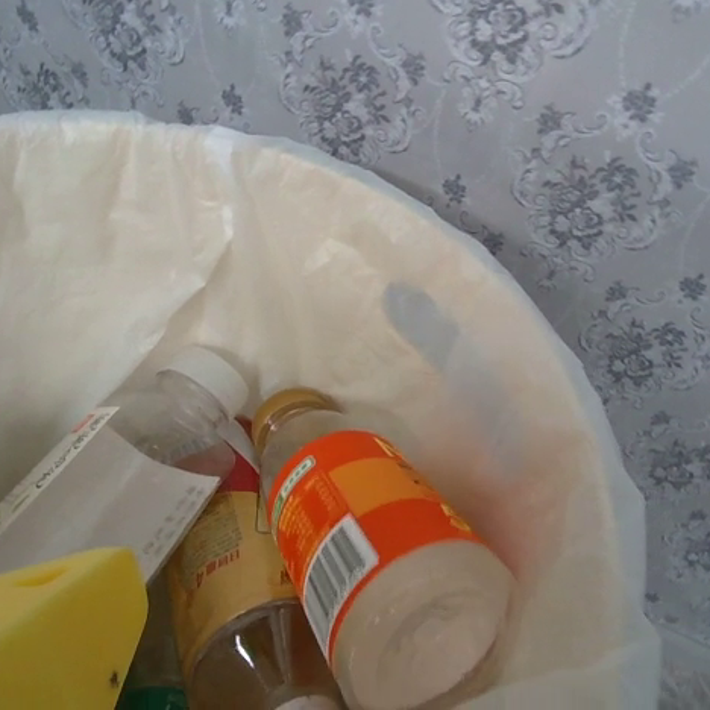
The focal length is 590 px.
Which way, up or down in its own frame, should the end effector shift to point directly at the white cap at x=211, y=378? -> Down
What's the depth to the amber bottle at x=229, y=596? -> About 21.6 centimeters
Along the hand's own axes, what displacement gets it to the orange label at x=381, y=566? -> 1.4 centimeters left, 5.1 centimeters down, 5.1 centimeters forward
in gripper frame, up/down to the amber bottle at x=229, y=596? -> 10.3 centimeters down
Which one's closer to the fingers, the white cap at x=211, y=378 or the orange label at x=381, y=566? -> The orange label
